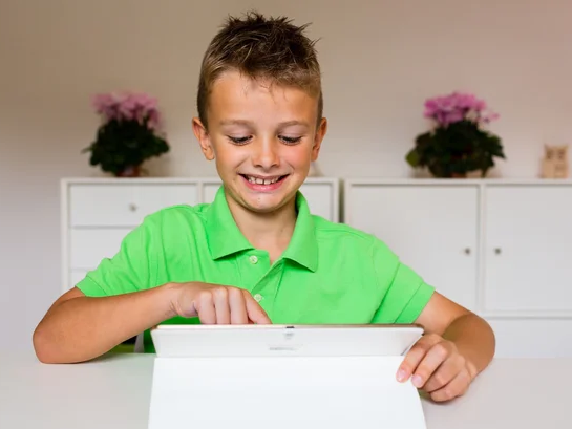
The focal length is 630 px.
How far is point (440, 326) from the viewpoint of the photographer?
1.14 meters

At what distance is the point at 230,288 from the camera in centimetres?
73

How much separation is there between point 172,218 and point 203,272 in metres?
0.12

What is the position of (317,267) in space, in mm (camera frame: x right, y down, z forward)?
(55, 94, 1108)

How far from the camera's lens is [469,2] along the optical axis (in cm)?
312

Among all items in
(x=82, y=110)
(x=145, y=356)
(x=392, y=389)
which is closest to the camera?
(x=392, y=389)

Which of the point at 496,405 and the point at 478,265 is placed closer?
the point at 496,405

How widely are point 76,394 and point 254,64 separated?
57 centimetres

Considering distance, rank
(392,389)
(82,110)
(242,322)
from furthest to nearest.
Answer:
(82,110) → (242,322) → (392,389)

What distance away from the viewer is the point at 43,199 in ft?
10.3

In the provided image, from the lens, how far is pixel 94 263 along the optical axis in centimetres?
261

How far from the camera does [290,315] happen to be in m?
1.05

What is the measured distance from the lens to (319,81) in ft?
3.56

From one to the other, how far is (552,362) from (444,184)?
1.85m

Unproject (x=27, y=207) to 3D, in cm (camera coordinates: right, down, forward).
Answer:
(-128, -4, 315)

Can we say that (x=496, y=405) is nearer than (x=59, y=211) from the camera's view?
Yes

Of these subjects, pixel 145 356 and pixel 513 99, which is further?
pixel 513 99

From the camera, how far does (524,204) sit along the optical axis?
267 centimetres

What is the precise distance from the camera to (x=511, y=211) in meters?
2.66

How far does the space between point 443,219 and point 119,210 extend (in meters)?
1.35

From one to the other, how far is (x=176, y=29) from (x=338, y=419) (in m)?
2.82

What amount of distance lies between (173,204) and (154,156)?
0.37 metres

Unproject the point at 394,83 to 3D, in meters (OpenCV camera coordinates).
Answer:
(0.53, -0.65, 3.12)
